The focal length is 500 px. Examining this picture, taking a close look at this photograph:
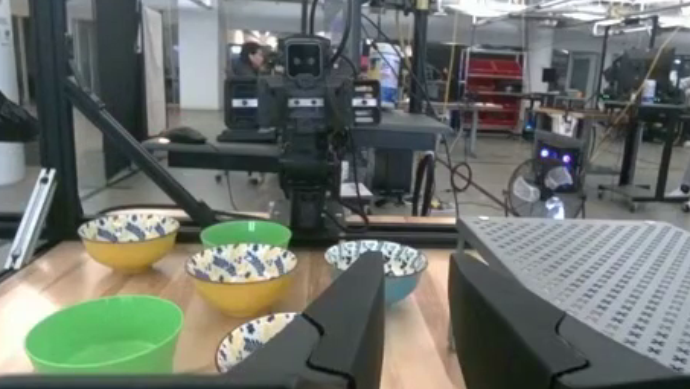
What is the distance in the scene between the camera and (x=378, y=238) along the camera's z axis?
0.776 m

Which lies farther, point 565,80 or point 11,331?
point 565,80

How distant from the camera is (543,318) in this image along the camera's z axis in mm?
73

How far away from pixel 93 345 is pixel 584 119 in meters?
4.622

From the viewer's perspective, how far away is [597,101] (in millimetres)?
4437

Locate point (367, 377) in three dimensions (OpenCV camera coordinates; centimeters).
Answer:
(0.4, 2.7, 7.4)

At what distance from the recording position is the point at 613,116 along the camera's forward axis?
430.9 cm

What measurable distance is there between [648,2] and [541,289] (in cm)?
517.6

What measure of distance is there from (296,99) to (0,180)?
400.7 centimetres

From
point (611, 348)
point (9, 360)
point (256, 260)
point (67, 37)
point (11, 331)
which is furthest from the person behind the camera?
point (67, 37)

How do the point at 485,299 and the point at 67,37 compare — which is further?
the point at 67,37

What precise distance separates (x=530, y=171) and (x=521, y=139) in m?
1.284

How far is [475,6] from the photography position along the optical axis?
14.786 feet

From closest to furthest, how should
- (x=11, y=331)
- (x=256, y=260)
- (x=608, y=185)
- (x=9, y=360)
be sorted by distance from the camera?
(x=9, y=360), (x=11, y=331), (x=256, y=260), (x=608, y=185)

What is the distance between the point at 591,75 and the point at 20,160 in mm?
4994

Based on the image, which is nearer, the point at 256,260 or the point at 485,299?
the point at 485,299

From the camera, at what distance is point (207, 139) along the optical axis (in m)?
1.297

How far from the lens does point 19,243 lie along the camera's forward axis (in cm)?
66.3

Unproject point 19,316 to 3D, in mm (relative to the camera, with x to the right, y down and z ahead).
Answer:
(-335, 126, 527)

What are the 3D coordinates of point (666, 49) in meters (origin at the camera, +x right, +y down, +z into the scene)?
(2.899, -1.304, 4.276)

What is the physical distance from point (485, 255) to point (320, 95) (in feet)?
0.964

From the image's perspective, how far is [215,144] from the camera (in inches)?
50.21

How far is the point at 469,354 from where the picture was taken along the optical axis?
0.090m
